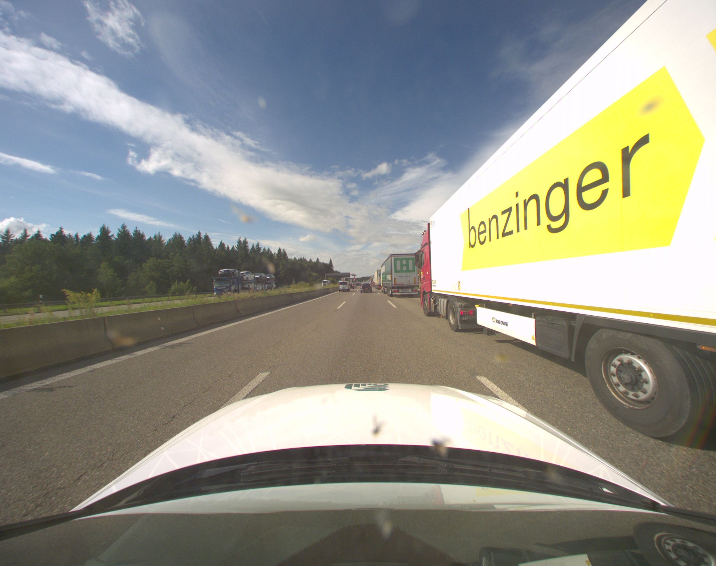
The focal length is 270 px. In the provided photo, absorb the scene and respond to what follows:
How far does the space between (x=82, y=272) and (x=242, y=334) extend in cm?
7754

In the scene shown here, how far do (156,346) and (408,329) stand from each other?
23.1 ft

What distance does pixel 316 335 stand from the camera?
7947 millimetres

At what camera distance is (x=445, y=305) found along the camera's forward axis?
906cm

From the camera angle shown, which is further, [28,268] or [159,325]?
[28,268]

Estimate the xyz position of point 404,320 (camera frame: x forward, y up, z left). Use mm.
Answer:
(10537, -1511, -1630)

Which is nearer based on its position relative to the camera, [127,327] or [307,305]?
[127,327]

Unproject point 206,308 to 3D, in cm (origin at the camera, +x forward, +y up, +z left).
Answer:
(1128, -114, 661)

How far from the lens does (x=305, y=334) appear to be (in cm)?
815

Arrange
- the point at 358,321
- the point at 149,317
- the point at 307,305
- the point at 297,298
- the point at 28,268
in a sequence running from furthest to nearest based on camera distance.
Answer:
the point at 28,268 > the point at 297,298 > the point at 307,305 > the point at 358,321 > the point at 149,317

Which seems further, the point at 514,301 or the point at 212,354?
the point at 212,354

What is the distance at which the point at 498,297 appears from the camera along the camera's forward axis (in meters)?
5.27

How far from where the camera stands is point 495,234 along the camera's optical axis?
5.23m

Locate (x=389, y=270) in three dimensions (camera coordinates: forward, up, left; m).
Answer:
(24.63, 0.95, -2.43)

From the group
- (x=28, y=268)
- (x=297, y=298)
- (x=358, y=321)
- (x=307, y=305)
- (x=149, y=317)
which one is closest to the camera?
(x=149, y=317)

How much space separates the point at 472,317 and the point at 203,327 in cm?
959

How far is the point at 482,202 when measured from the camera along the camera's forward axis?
5664mm

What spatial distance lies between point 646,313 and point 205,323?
12.3 m

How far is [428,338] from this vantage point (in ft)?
23.5

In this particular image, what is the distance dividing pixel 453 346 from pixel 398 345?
1285mm

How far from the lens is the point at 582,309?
3218mm

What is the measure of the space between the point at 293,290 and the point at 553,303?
2476 centimetres

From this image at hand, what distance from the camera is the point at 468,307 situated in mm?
7578
